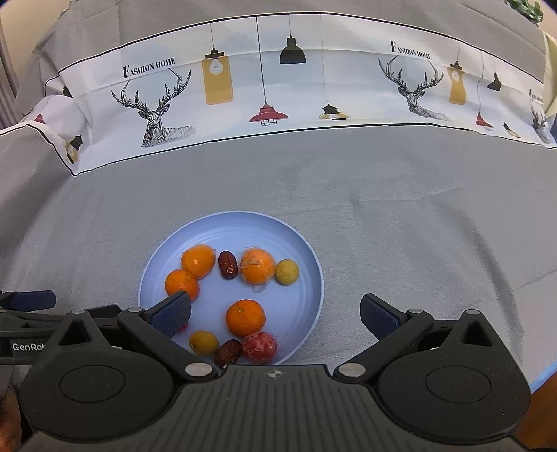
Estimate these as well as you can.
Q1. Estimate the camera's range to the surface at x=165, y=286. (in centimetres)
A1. Approximately 24.9 centimetres

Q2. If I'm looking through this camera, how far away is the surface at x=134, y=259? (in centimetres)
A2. Approximately 30.5 centimetres

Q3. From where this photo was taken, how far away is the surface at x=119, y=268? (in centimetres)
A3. Approximately 29.6 centimetres

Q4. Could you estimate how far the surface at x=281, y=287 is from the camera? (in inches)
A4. Approximately 10.6 inches

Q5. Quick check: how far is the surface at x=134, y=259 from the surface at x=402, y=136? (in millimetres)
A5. Approximately 513 millimetres

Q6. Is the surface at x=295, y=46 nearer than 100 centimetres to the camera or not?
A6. Yes

